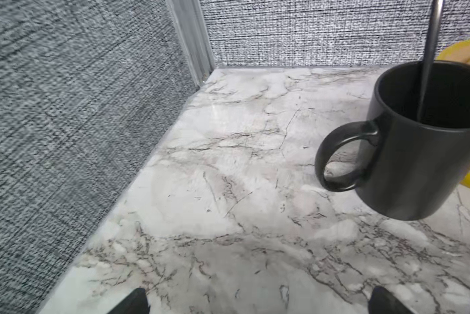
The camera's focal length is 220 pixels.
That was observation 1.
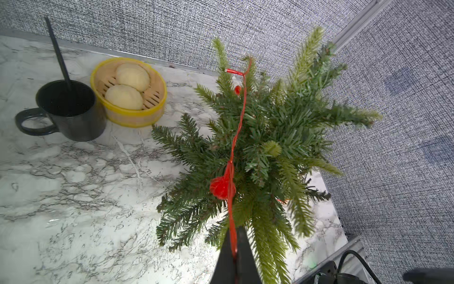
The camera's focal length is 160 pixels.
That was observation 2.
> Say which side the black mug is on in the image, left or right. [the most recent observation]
left
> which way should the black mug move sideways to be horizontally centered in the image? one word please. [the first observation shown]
left
